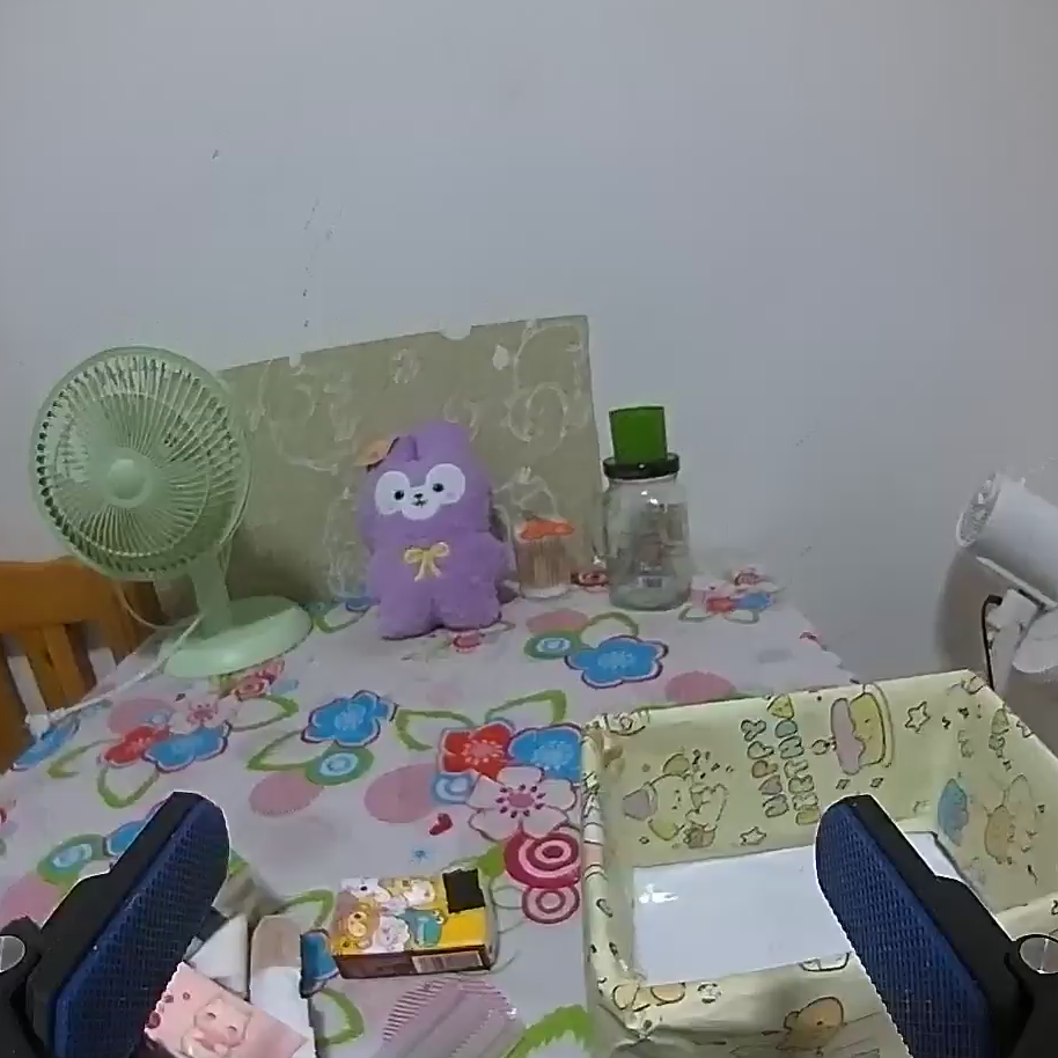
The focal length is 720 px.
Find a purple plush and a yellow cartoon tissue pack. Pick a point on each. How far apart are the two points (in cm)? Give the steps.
Purple plush: pixel (425, 507), depth: about 68.4 cm
Yellow cartoon tissue pack: pixel (406, 925), depth: about 30.1 cm
Gap in the image plane: about 24.1 cm
Depth gap = 68.4 - 30.1 = 38.3 cm
Distance = sqrt(gap in the image plane^2 + depth gap^2) = sqrt(24.1^2 + 38.3^2) = 45.3 cm
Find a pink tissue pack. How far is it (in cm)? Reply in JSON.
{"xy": [200, 1023], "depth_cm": 24.0}
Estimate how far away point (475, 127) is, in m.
0.643
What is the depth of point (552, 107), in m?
0.634
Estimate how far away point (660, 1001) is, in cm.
16.7
